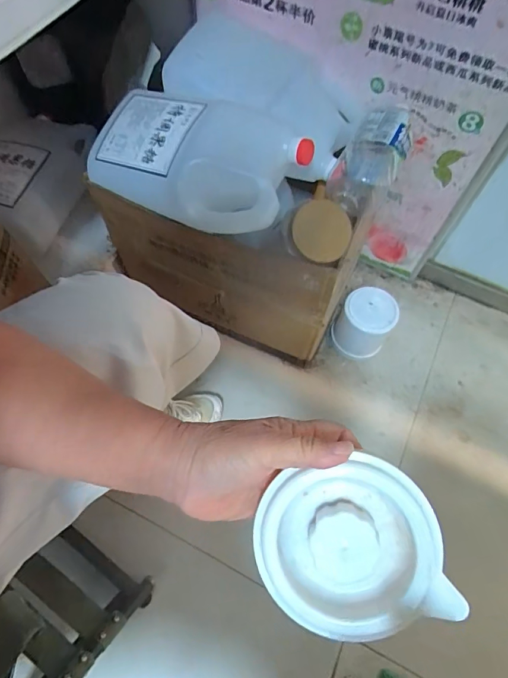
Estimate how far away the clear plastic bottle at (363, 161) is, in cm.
66.2
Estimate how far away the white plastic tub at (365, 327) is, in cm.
89.5
